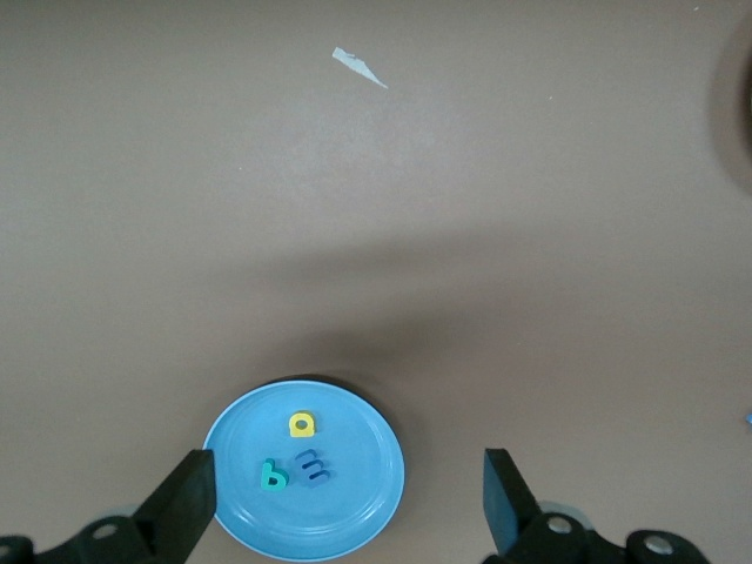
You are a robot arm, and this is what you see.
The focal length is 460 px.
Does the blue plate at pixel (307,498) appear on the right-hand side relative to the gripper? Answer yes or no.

no

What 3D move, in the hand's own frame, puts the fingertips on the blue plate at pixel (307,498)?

left 0.065m, then down 0.182m, then forward 0.288m

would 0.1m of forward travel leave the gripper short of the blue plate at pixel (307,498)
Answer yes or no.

yes

